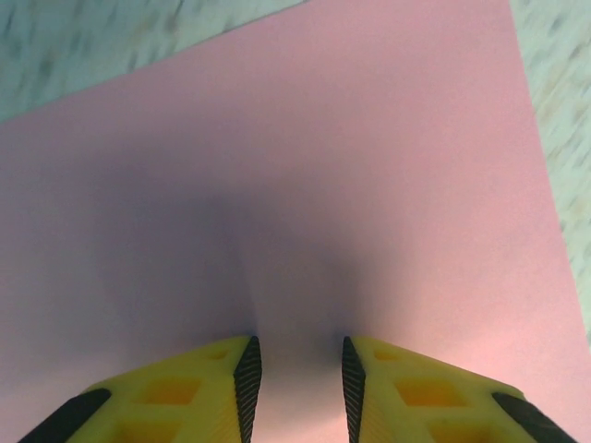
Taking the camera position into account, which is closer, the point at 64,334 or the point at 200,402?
the point at 200,402

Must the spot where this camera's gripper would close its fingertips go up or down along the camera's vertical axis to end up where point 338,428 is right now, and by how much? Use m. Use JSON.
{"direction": "down", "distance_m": 0.023}

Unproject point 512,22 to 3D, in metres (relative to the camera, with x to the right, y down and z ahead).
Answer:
(0.050, -0.046, 0.082)

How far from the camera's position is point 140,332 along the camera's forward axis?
9.0 cm

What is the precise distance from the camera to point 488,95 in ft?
0.277

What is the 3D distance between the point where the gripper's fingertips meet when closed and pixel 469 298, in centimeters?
4.7

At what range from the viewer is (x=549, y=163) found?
3.48 inches

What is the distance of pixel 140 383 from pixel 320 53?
0.077 metres

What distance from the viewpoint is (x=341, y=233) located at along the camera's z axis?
0.089 meters

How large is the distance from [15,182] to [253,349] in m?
0.067

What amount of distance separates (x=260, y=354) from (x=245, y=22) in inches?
3.14

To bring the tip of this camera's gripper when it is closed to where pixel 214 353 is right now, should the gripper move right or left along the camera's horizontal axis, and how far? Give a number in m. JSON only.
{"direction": "left", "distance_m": 0.019}

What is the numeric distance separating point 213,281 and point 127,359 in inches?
1.22

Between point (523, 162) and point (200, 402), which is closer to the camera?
point (200, 402)

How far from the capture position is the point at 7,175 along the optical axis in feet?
0.267

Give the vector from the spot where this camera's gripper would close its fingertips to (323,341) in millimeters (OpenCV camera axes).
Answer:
(6, -3, 1)

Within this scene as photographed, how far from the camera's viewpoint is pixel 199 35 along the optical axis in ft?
0.257

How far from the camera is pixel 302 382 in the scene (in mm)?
96

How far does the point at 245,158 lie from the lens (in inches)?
3.30

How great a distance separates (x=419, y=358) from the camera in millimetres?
75

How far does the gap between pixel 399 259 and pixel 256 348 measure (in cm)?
4.2

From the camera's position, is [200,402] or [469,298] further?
[469,298]

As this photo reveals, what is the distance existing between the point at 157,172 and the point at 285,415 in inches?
2.84

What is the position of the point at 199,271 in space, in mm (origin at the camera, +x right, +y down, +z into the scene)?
(-24, 12, 88)

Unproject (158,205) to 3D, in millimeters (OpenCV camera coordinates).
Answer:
(-32, -4, 85)
